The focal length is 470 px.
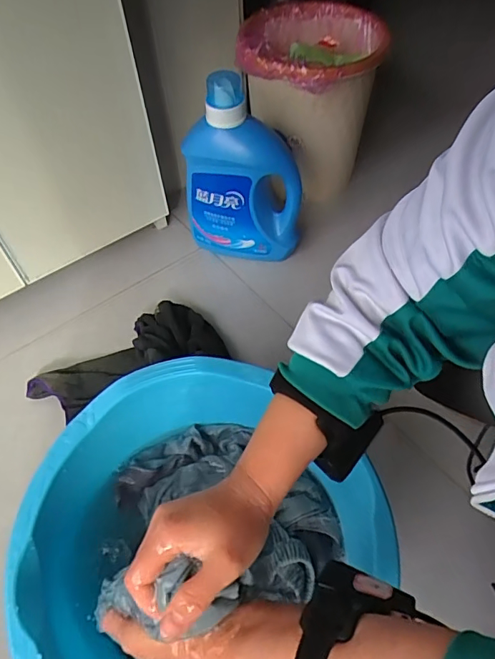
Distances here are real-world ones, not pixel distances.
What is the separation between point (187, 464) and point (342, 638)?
12.80 inches

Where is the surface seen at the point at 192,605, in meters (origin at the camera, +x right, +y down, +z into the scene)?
(-0.036, 0.180, 0.305)

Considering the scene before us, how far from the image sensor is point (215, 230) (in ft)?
2.697

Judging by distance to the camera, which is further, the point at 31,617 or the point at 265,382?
the point at 265,382

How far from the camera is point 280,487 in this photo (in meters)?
0.363

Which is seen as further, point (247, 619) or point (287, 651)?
point (247, 619)

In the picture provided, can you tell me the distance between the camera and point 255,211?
30.53 inches

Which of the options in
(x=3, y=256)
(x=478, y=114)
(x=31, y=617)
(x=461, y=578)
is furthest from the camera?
(x=3, y=256)

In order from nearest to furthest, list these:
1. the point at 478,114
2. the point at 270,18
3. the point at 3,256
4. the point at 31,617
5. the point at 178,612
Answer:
the point at 478,114 → the point at 178,612 → the point at 31,617 → the point at 3,256 → the point at 270,18

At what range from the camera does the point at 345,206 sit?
91.8cm

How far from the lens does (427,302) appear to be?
32.8 centimetres

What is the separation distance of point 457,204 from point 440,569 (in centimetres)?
46.0

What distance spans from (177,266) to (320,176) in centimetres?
31.6

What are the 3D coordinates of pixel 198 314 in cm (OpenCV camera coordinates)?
(-8.3, -2.5, 79.2)

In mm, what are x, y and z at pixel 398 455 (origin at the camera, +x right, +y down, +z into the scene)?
(198, 165, 610)

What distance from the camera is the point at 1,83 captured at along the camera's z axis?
1.540ft

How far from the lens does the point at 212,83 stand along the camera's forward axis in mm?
641

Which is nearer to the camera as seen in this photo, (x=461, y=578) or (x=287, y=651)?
(x=287, y=651)

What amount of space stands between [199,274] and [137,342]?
0.615ft

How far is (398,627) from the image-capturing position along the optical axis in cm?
28.2

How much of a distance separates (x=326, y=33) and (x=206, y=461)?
0.756 meters

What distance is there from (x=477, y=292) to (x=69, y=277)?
0.677 metres

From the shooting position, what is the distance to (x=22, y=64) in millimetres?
425
